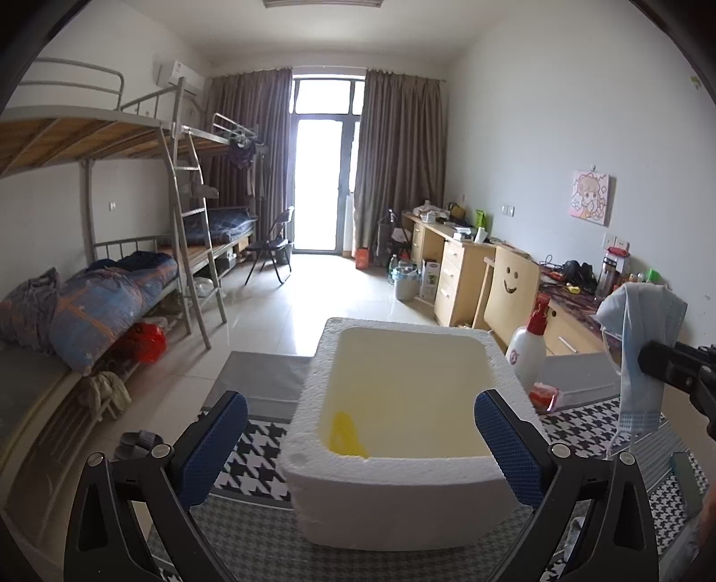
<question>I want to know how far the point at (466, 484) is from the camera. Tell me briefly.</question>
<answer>Measured from the camera, the point at (466, 484) is 120 mm away.</answer>
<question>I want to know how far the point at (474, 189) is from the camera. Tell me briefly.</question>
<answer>Measured from the camera, the point at (474, 189) is 2513 mm away.</answer>
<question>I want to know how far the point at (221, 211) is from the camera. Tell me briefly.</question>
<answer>Measured from the camera, the point at (221, 211) is 3052 mm away.</answer>
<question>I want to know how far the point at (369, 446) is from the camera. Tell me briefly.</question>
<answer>Measured from the camera, the point at (369, 446) is 273 mm away.</answer>
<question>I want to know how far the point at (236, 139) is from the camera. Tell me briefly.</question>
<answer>Measured from the camera, the point at (236, 139) is 2095 mm away.</answer>
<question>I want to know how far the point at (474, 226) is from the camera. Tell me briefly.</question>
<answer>Measured from the camera, the point at (474, 226) is 2533 mm away.</answer>
